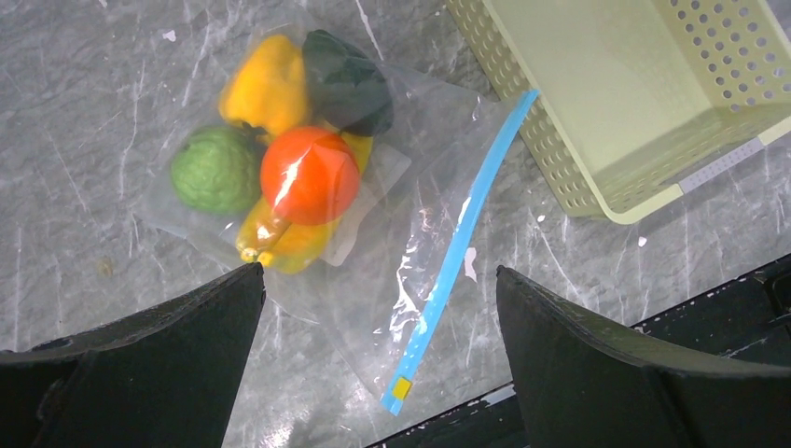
<question>So is the orange ball closer to the fingertips, or the basket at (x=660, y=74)?</question>
<answer>the orange ball</answer>
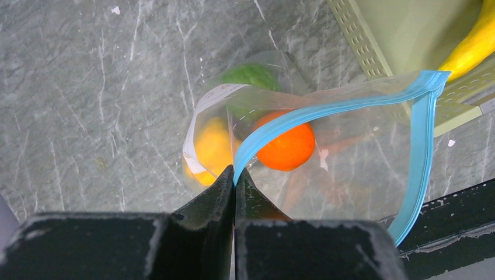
<question>So is the orange ball closer to the fingertips, or the yellow pepper at (x=475, y=48)?</question>
<answer>the orange ball</answer>
